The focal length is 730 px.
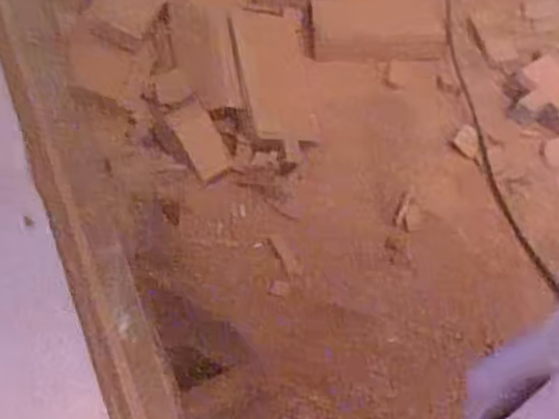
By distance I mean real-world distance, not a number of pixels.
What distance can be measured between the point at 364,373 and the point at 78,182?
49.8 centimetres

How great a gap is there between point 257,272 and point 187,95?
315 millimetres

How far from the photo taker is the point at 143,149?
1125 mm

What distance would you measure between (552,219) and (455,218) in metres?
0.155

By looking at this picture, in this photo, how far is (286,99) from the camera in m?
1.247

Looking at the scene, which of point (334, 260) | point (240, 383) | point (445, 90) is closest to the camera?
point (240, 383)

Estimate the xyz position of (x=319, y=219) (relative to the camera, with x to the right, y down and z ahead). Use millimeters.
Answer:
(62, 16, 1154)

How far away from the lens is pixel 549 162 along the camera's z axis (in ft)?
4.055

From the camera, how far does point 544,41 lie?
137.2 centimetres

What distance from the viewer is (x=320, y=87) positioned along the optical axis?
1273 millimetres

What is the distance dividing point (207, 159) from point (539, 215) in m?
0.539

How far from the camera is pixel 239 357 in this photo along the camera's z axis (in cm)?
103.9

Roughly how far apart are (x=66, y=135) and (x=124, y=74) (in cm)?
15.3

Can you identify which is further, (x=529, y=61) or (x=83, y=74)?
(x=529, y=61)

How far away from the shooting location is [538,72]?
51.49 inches

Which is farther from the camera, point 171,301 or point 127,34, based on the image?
point 127,34

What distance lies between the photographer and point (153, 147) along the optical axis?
1.131m

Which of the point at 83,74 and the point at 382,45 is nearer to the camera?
the point at 83,74

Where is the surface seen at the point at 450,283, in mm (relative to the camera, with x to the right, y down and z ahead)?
(261, 114, 1130)

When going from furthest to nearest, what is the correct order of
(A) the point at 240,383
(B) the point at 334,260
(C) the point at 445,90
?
(C) the point at 445,90
(B) the point at 334,260
(A) the point at 240,383

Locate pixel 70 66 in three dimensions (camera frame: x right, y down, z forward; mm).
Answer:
(-328, -224, 1139)

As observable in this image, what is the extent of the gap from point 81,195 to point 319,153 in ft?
1.278

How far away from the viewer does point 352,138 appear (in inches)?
48.36
